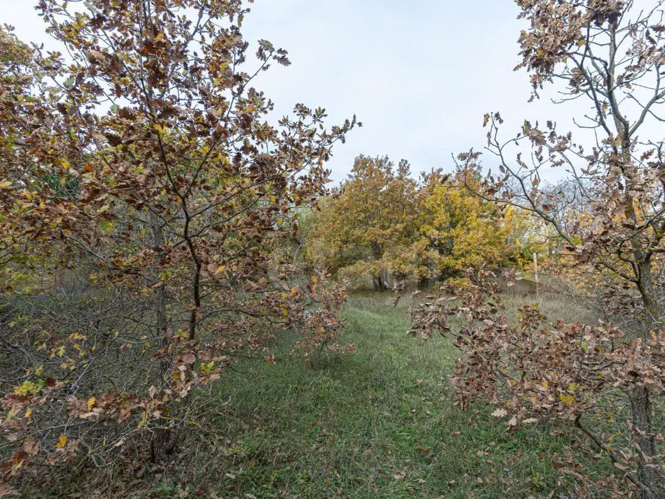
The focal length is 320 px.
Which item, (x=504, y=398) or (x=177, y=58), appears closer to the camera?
(x=177, y=58)

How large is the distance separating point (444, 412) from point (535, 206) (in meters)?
3.96

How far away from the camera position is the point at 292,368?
634 cm

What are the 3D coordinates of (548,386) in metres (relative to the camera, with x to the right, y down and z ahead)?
(1.38, 0.87, 1.93)

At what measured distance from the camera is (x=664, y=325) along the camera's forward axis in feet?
7.74

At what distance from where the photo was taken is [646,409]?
2241 millimetres

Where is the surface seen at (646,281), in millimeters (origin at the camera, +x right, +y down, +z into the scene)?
(2464, 252, 2321)

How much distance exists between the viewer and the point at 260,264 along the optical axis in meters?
3.14

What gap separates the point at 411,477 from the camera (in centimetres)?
384

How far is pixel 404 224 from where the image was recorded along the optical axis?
54.4 feet

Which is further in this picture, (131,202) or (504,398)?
(504,398)

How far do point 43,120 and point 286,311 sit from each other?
6.97ft

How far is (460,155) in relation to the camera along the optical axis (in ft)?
8.15

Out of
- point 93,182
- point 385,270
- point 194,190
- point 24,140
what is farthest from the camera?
point 385,270

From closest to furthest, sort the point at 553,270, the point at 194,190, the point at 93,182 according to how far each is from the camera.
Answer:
the point at 93,182 → the point at 194,190 → the point at 553,270

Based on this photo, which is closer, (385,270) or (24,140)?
(24,140)

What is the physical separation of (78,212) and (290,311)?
1.72m

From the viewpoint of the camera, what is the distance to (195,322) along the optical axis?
316cm

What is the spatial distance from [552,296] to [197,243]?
1588 centimetres

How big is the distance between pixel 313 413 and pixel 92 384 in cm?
291

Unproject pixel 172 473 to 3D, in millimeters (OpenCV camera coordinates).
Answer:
(-1763, 2486, 3673)

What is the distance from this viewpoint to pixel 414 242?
16118 mm

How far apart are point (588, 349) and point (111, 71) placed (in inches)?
142
